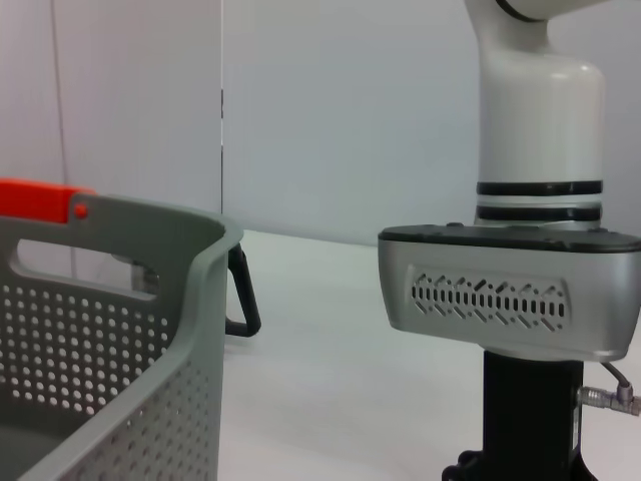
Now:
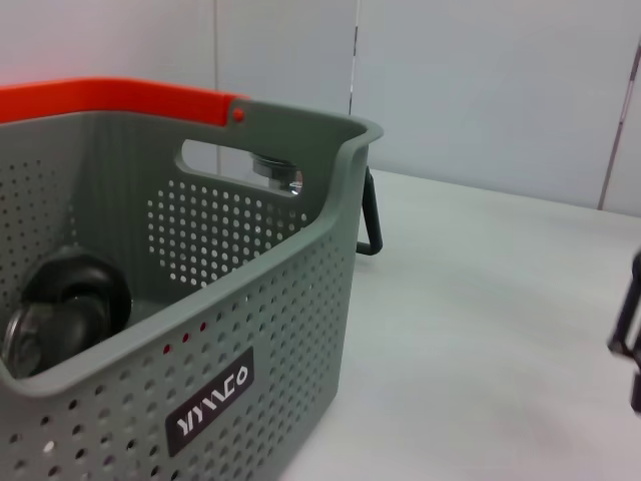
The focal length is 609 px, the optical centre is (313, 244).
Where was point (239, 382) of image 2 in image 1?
out of view
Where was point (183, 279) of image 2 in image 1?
[29, 395]
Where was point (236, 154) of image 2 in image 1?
hidden
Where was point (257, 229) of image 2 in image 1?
[112, 337]
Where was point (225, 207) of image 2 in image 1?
[72, 313]
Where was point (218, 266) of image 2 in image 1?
[69, 379]
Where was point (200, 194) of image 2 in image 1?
[42, 300]
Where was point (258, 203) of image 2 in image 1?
[111, 308]
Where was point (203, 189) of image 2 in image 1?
[45, 294]
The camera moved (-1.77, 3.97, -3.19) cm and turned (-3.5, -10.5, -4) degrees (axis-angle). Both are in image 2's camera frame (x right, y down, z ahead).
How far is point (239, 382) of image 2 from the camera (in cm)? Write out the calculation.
Match in image 1: out of view, so can't triangulate
Depth by eye ~ 27.9 cm
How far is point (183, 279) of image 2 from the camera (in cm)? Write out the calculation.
Match in image 1: (29, 395)
Lens distortion: small
With the camera's turn undone = (29, 395) rotated by (3.5, 10.5, 4) degrees = (150, 333)
Parallax in y = 333 - 279 = 54 px
Pixels from centre = 333 - 244 = 89 px
Depth = (focal length * move down - pixels from centre * move ahead) / parallax = (609 * 3.97 - 89 * (-3.19)) / 54 = (2417.73 - (-283.91)) / 54 = 2701.64 / 54 = 50.0 cm
